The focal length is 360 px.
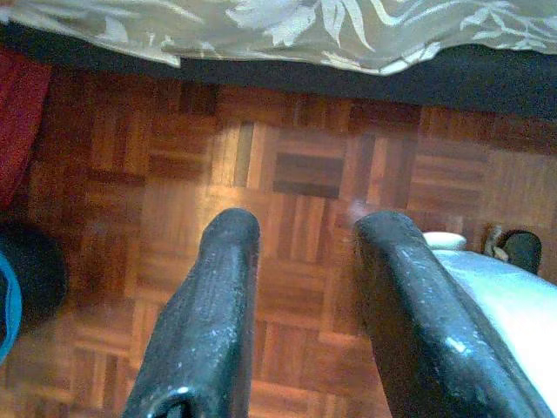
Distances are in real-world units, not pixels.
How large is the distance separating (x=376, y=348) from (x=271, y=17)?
0.37 m

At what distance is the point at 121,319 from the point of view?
762mm

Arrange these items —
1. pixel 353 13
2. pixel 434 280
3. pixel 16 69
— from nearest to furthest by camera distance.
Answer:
pixel 434 280 → pixel 353 13 → pixel 16 69

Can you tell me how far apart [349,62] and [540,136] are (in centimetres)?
44.1

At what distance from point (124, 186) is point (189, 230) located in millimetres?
171

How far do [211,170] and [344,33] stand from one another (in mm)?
411

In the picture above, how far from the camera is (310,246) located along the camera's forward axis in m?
0.69

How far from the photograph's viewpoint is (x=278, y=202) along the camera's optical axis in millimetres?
700

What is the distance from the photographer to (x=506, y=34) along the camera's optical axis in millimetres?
366

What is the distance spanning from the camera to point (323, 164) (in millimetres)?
684

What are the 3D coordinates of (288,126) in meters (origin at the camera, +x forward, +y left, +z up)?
(0.688, -0.019, 0.158)

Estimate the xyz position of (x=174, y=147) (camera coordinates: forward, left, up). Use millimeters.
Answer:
(719, 215, 123)

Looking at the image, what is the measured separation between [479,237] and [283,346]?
1.445 ft

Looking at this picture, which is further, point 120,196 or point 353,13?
point 120,196

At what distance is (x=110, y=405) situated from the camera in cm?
78.3

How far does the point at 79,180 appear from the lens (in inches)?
29.75

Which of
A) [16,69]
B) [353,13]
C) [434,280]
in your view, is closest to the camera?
[434,280]

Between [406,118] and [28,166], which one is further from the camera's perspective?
[28,166]

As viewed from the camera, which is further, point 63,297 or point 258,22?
point 63,297

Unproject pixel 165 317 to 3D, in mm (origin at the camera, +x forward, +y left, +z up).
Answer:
(62, 20, -20)

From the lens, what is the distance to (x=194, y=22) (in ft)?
1.29

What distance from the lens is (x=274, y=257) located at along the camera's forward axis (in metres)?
0.71

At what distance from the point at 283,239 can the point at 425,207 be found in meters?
0.28
